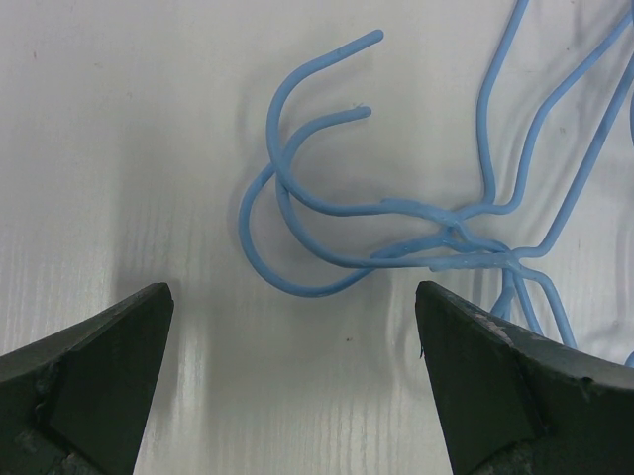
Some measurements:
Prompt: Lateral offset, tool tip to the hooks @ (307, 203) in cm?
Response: right by 0.6 cm

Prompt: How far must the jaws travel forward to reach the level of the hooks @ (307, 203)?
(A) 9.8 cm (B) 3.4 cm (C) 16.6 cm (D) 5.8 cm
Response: (B) 3.4 cm

